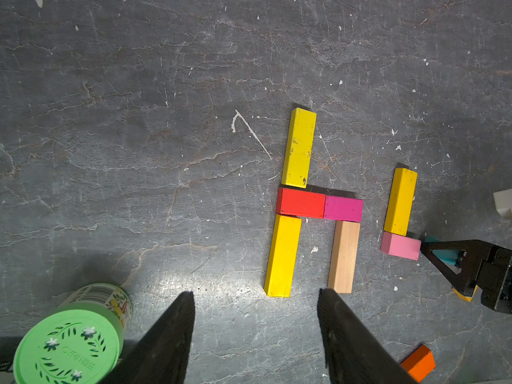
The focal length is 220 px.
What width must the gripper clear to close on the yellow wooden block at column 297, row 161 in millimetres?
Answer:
31 mm wide.
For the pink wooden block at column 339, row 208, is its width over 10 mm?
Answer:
Yes.
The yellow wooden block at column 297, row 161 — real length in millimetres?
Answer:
It measures roughly 88 mm.
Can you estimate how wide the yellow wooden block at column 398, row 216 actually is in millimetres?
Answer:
My estimate is 34 mm.
